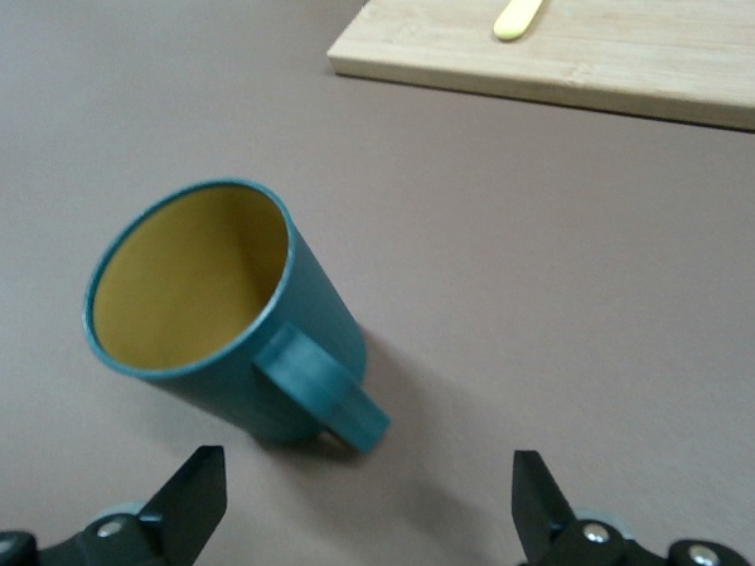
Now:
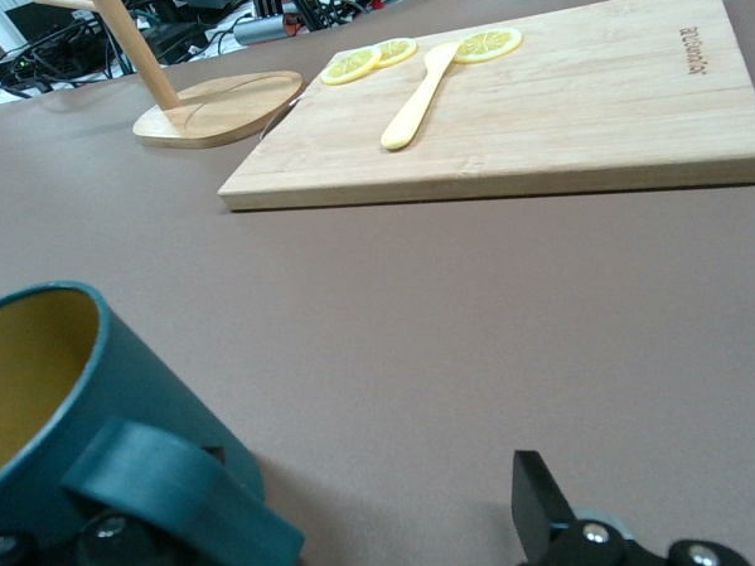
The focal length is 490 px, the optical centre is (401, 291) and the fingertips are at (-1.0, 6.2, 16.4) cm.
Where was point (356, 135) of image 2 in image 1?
[467, 13]
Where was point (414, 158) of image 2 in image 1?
[523, 53]
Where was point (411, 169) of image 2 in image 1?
[519, 66]
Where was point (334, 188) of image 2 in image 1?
[442, 72]
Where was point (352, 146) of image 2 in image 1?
[463, 27]
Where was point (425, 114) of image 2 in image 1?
[542, 2]
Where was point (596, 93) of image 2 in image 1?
[727, 10]
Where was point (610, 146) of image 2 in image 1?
[721, 80]
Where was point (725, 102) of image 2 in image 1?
out of view
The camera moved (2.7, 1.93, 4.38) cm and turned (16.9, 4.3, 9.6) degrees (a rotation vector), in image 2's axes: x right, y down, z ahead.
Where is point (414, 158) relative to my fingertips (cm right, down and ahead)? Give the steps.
In image 1: (523, 53)
Lens distortion: small
Corrected for the turn = (523, 53) rotated by (-16.9, -4.3, -9.6) degrees = (450, 203)
Disparity in y = 203 − 158 = 45 px
Pixels from centre = 203 − 291 = -88 px
Depth = (focal length × move down − pixels from centre × move ahead) / disparity = (490 × 1.93 − (-88) × 4.38) / 45 = (945.7 − (-385.44)) / 45 = 1331.14 / 45 = 29.6 cm
Right of the camera = (x − centre x) × depth / focal length = (414 − 401) × 29.6 / 490 = 0.8 cm
Down from the camera = (y − centre y) × depth / focal length = (158 − 291) × 29.6 / 490 = -8.0 cm
Offset = (right, down, depth) − fingertips = (0.8, -8.0, 29.6) − (-1.0, 6.2, 16.4) = (1.8, -14.2, 13.2) cm
Between the fingers? no
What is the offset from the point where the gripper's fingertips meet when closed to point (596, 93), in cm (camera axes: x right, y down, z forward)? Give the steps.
In image 1: (727, 10)
Lens distortion: small
Corrected for the turn = (727, 10) rotated by (-16.9, -4.3, -9.6) degrees = (610, 147)
Disparity in y = 147 − 93 = 54 px
Pixels from centre = 147 − 291 = -144 px
Depth = (focal length × move down − pixels from centre × move ahead) / disparity = (490 × 1.93 − (-144) × 4.38) / 54 = (945.7 − (-630.72)) / 54 = 1576.42 / 54 = 29.2 cm
Right of the camera ≈ 11.8 cm
Down from the camera ≈ -11.9 cm
Offset = (right, down, depth) − fingertips = (11.8, -11.9, 29.2) − (-1.0, 6.2, 16.4) = (12.8, -18.1, 12.8) cm
Between the fingers? no
